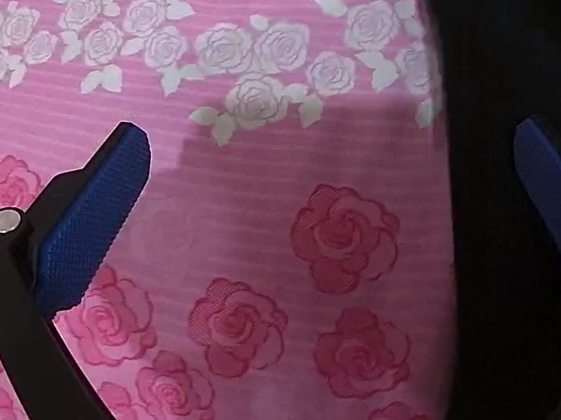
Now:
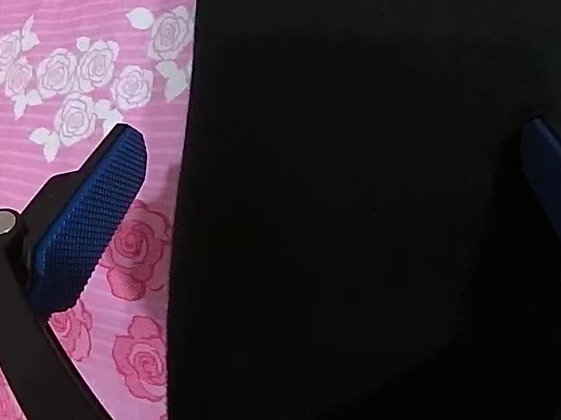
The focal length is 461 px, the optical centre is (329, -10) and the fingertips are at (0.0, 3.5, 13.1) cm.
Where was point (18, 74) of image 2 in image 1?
[164, 44]
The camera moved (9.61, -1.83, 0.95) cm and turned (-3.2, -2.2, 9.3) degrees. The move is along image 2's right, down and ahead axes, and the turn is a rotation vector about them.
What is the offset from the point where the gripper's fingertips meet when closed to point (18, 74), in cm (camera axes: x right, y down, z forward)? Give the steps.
Same point in image 1: (164, 44)
Lens distortion: too large to triangulate
Depth by eye: about 19.3 cm
Right of the camera: about -15.8 cm
Down from the camera: about 4.3 cm
Offset = (right, down, depth) - fingertips = (-15.8, 4.3, 19.3) - (0.0, 3.5, 13.1) = (-15.8, 0.8, 6.2) cm
Between the fingers? no
